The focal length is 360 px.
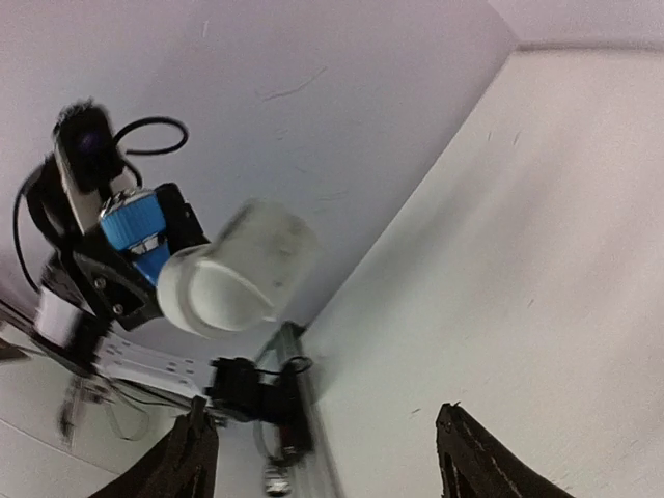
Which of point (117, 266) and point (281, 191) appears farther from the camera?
point (281, 191)

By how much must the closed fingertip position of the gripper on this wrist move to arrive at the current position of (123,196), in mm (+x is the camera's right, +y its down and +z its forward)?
(-120, -82, 92)

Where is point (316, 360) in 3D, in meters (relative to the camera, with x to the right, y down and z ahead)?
(-0.013, 0.195, 0.612)

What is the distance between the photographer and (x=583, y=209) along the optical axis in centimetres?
31.1

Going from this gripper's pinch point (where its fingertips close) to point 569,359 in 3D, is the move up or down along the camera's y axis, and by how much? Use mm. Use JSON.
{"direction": "down", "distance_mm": 47}

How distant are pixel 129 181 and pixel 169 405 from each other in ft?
2.307

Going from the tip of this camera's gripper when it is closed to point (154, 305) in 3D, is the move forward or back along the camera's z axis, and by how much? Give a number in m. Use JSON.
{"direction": "forward", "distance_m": 0.069}

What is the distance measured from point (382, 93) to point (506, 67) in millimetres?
251

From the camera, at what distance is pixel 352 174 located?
24.28 inches

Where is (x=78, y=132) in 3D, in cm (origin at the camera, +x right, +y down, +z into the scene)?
(-14.6, -7.0, 17.0)

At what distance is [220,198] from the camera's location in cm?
59.0

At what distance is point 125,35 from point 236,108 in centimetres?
23.2

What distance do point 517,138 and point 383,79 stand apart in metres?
0.244

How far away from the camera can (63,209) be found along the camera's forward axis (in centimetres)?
23.9

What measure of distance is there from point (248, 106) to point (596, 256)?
521mm

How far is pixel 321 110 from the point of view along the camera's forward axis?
0.560m

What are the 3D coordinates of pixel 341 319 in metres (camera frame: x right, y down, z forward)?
(0.030, 0.120, 0.614)

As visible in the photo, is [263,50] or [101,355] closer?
[101,355]

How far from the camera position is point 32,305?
587mm

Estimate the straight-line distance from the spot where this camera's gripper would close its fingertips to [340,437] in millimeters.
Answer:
419

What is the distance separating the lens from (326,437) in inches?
18.84

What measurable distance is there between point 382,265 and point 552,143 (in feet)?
1.085

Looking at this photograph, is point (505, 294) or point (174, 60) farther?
point (174, 60)

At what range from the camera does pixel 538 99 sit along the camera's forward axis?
0.441 metres

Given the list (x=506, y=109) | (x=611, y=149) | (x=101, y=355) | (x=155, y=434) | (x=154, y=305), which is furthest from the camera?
(x=155, y=434)

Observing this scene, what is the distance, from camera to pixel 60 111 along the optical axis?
46.3cm

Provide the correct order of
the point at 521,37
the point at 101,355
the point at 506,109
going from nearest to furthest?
the point at 101,355 < the point at 506,109 < the point at 521,37
